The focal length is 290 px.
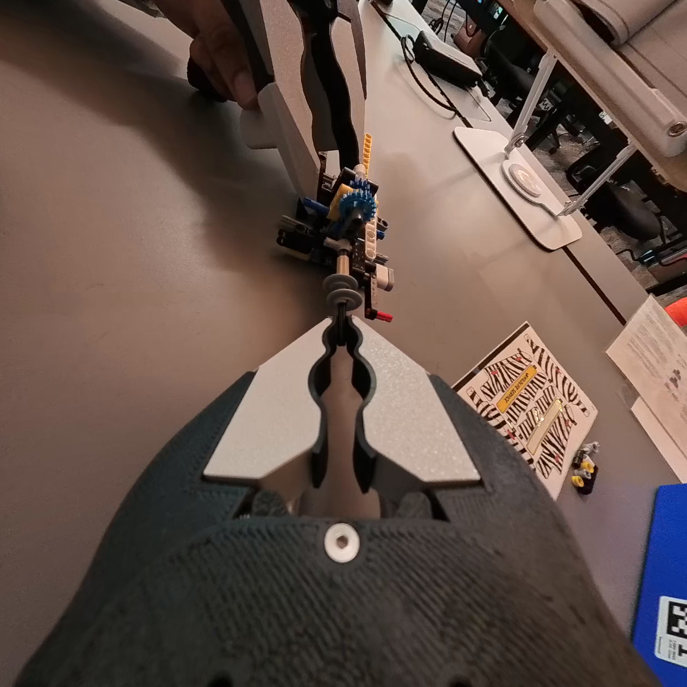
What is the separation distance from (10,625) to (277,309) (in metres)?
0.154

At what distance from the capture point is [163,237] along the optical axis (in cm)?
16.6

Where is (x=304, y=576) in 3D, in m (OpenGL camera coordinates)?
(-0.006, -0.037, -0.046)

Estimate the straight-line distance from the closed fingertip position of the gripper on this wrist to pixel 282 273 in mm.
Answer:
64

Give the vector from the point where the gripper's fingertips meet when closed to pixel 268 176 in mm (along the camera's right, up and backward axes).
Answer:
(-58, 113, -69)

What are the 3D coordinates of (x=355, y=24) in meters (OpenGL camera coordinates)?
(0.008, 0.201, -0.181)

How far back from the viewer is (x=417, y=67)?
0.471 meters

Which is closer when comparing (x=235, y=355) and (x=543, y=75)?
(x=235, y=355)

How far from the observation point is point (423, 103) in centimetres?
41.5

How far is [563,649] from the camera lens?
39mm

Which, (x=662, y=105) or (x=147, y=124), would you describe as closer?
(x=147, y=124)

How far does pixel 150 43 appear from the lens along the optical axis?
8.94 inches

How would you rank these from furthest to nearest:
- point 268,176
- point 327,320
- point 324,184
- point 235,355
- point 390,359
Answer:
point 268,176 > point 324,184 > point 235,355 > point 327,320 > point 390,359

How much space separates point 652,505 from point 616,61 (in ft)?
1.310

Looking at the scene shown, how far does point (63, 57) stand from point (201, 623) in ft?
1.032

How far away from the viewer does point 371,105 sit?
0.343 m

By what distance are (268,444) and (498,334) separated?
0.822 feet

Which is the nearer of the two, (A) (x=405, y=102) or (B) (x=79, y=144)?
(B) (x=79, y=144)

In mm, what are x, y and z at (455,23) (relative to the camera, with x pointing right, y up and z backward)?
(1352, 3862, -3474)

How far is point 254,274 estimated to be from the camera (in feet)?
0.593

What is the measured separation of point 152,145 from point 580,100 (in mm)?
1962

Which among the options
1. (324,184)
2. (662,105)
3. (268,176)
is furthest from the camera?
(662,105)

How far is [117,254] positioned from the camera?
0.151 m

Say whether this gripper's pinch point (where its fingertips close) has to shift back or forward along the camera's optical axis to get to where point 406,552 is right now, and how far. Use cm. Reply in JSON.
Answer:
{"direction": "back", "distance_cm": 10.4}

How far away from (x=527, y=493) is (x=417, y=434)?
25 mm

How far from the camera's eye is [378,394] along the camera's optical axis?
0.087 metres

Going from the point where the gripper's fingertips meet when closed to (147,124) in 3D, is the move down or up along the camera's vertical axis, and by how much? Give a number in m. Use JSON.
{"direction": "up", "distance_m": 0.133}
